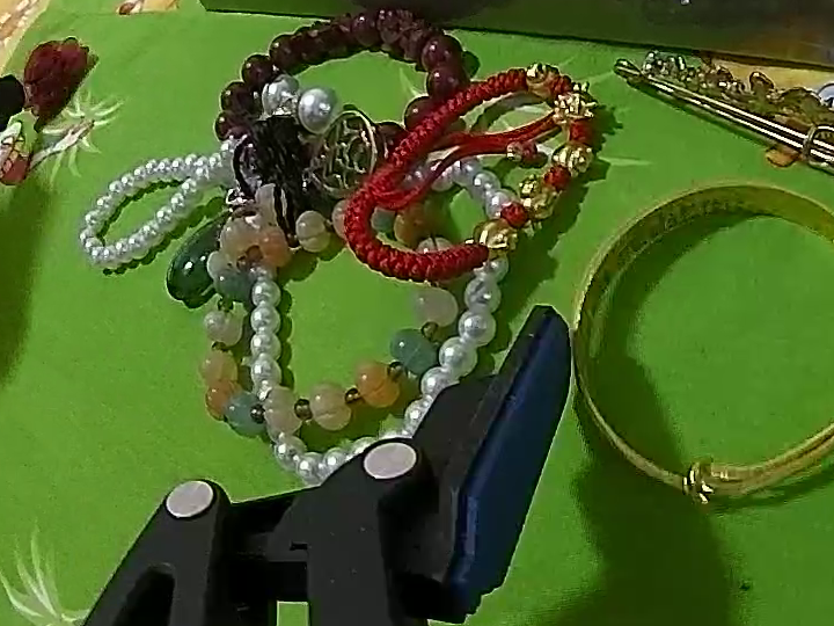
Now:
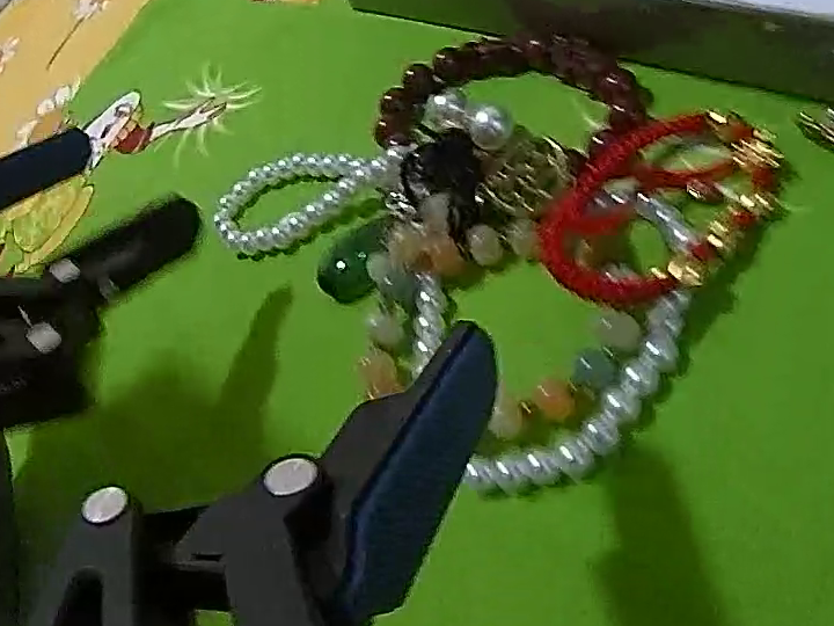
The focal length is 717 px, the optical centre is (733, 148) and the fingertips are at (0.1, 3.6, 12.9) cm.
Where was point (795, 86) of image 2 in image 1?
[624, 34]
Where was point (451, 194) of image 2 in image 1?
[278, 182]
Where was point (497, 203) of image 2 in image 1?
[321, 187]
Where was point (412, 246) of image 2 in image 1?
[243, 240]
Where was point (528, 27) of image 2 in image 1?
[360, 4]
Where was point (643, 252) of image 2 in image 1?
[462, 223]
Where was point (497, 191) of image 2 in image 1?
[320, 174]
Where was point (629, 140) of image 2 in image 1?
[445, 107]
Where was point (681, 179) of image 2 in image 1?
[500, 142]
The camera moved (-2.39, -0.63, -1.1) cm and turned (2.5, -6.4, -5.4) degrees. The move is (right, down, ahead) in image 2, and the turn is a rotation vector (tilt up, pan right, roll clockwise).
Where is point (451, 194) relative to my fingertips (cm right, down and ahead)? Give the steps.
Same point in image 1: (278, 182)
Lens distortion: too large to triangulate
Estimated depth ≈ 17.6 cm
Right of the camera ≈ -7.4 cm
Down from the camera ≈ 1.2 cm
From the fingertips = (right, down, depth) − fingertips = (-7.4, 1.2, 17.6) − (0.1, 3.6, 12.9) = (-7.5, -2.4, 4.7) cm
Would the fingertips close on that exact spot? no
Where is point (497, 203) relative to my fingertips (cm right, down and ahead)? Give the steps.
Same point in image 1: (321, 187)
Lens distortion: too large to triangulate
Estimated depth ≈ 17.5 cm
Right of the camera ≈ -6.0 cm
Down from the camera ≈ 1.4 cm
From the fingertips = (right, down, depth) − fingertips = (-6.0, 1.4, 17.5) − (0.1, 3.6, 12.9) = (-6.1, -2.2, 4.6) cm
Would the fingertips close on that exact spot? no
